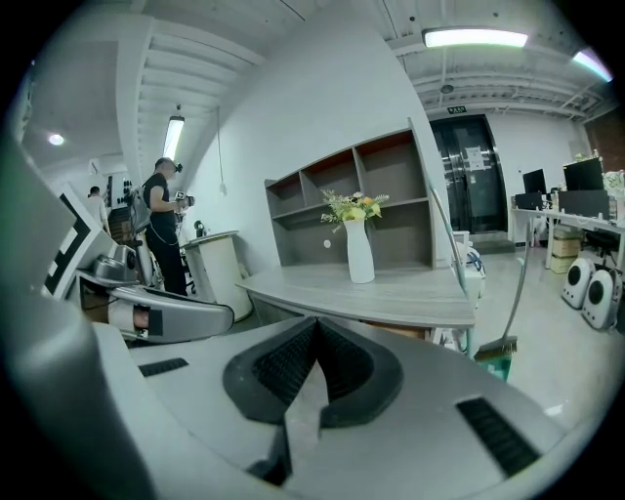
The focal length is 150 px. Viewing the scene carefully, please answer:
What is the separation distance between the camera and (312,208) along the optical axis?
2.508 feet

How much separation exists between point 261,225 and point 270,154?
0.60 meters

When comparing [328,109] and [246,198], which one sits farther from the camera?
[246,198]

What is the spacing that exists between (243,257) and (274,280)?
102.0 centimetres

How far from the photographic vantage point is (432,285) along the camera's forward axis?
1.274 feet

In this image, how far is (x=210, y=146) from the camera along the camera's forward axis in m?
1.75

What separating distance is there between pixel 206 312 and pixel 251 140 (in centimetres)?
155.9

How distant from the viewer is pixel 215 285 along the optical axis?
1091mm

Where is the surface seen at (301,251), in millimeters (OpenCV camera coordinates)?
(-99, 33, 1047)

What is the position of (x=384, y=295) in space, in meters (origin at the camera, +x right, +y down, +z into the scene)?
(0.212, 0.149, 0.416)

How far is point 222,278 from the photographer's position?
1.11m

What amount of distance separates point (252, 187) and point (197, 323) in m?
1.39

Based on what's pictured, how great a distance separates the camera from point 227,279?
1.13 meters

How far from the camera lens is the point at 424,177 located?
448 millimetres

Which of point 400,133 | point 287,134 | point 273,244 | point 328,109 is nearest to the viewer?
point 400,133

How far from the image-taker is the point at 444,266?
48.5 centimetres

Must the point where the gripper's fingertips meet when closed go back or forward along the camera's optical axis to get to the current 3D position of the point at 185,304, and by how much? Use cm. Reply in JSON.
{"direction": "back", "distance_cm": 2.0}

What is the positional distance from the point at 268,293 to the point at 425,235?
0.74 meters

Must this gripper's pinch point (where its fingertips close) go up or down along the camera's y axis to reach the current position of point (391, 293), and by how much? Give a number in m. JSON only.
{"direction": "down", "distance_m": 0.092}

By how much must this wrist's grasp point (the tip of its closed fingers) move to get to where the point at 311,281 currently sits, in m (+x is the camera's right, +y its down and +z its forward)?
(-0.012, 0.105, 0.551)

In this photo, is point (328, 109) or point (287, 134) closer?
point (328, 109)

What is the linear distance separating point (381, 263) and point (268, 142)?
3.967ft

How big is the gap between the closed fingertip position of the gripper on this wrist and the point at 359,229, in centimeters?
45.7

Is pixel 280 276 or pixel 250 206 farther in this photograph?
pixel 250 206

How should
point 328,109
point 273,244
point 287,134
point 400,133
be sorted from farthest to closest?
point 273,244 → point 287,134 → point 328,109 → point 400,133

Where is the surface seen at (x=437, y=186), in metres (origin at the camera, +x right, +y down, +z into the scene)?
(0.519, -0.259, 0.496)

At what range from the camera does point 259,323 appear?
3.580ft
